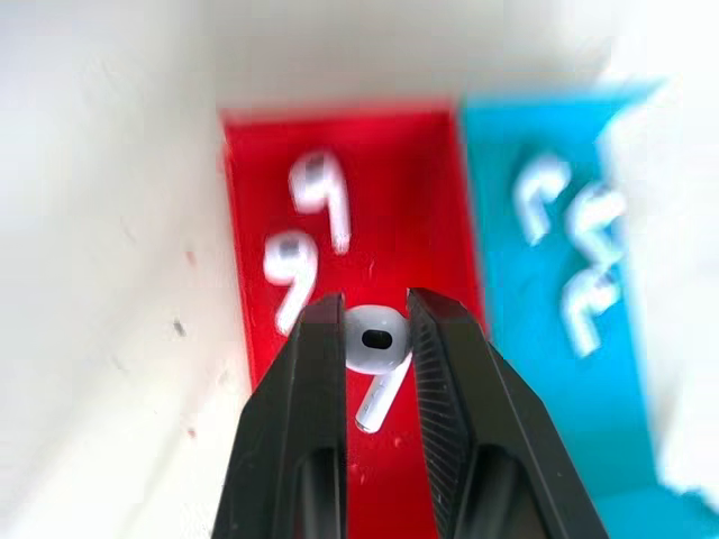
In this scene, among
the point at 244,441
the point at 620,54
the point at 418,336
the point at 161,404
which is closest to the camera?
the point at 244,441

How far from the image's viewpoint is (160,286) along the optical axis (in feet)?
0.519

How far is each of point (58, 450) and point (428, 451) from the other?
5.35 inches

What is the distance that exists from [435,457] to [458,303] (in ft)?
0.094

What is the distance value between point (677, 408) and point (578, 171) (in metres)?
0.108

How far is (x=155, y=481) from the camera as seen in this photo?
0.497 feet

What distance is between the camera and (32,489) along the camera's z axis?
0.477ft

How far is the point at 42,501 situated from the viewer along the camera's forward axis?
14.5 centimetres

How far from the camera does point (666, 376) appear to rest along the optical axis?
0.184 meters

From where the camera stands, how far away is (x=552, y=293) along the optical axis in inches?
7.04

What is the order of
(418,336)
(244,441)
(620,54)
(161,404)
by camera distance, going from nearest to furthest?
1. (244,441)
2. (418,336)
3. (161,404)
4. (620,54)

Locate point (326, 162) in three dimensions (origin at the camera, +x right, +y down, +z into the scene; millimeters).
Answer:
(-9, -37, 156)

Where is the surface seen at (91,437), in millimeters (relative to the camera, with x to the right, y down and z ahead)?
(-89, 58, 150)

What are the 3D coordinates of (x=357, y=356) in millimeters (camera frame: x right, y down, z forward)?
(1, 19, 97)

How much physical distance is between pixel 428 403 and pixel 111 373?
12.4 centimetres

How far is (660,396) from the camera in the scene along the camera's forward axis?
0.183m

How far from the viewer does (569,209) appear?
0.598 feet

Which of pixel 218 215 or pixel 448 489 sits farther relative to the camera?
pixel 218 215

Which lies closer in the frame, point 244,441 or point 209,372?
point 244,441

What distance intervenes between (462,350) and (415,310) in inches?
0.93

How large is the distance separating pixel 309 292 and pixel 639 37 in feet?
0.624

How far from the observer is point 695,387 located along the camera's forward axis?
0.186 meters
